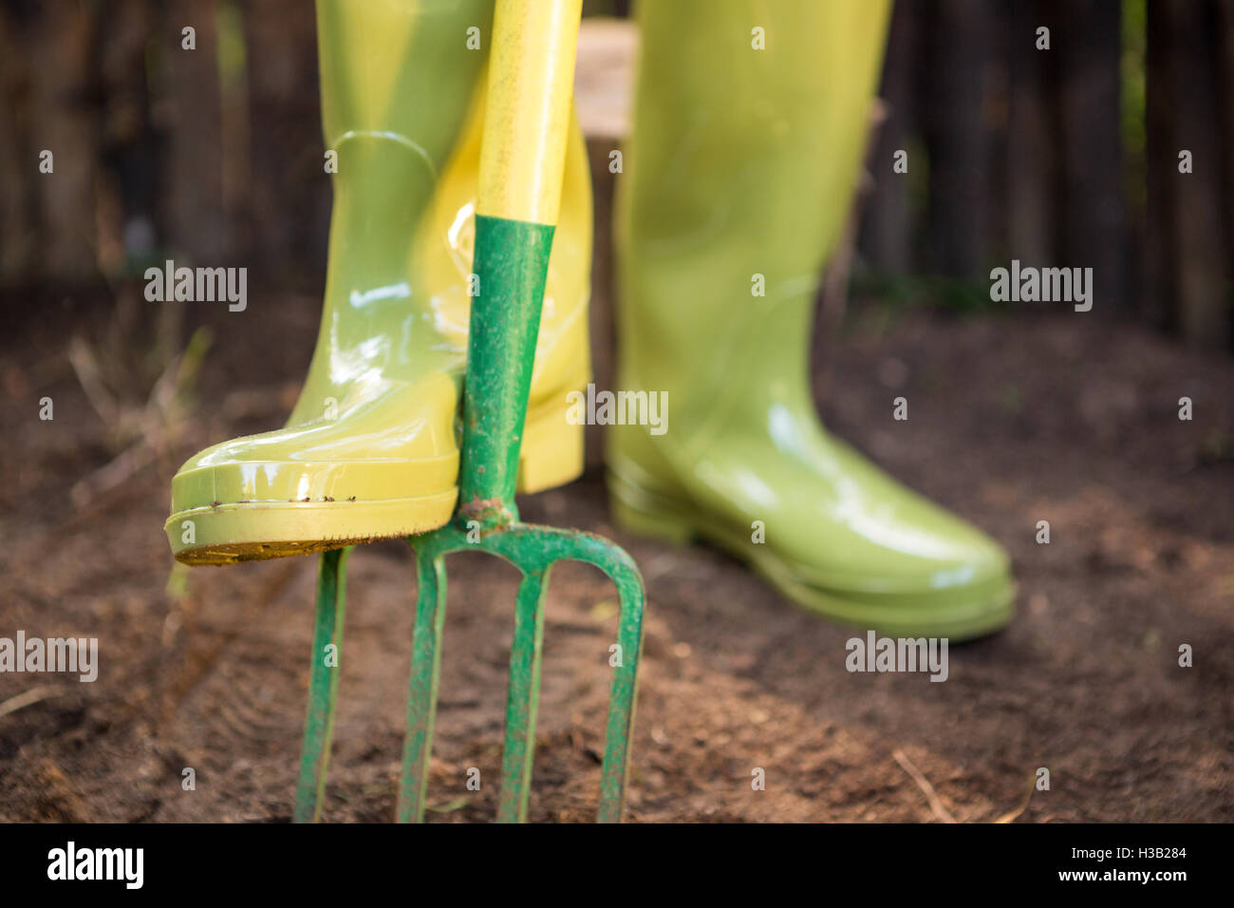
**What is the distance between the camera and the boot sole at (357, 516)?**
Around 88.4 centimeters.

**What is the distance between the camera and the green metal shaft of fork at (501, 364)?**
Around 93.6 centimeters.

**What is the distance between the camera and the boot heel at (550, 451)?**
Around 104.3 centimeters.

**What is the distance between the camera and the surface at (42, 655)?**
Around 112.9 centimeters.

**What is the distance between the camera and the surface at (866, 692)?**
Around 115.9 centimeters.

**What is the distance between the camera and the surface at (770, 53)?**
Around 121.3 centimeters.

